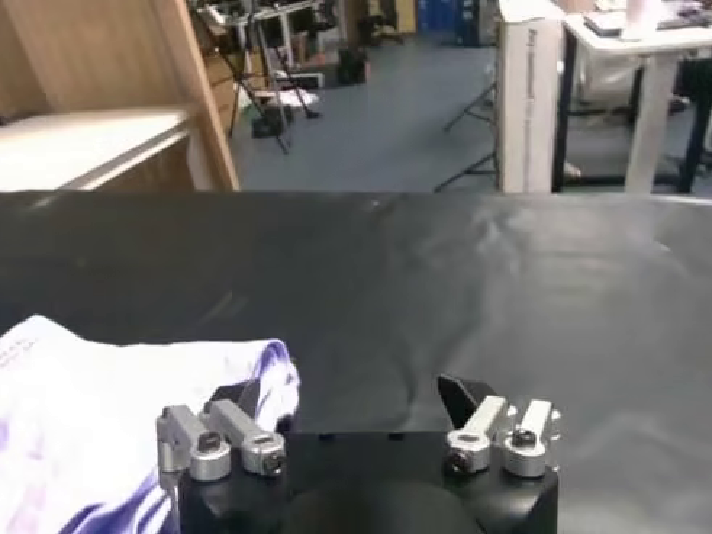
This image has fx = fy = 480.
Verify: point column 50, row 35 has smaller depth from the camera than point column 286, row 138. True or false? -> true
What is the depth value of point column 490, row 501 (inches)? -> roughly 5.3 inches
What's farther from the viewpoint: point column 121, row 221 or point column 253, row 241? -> point column 121, row 221
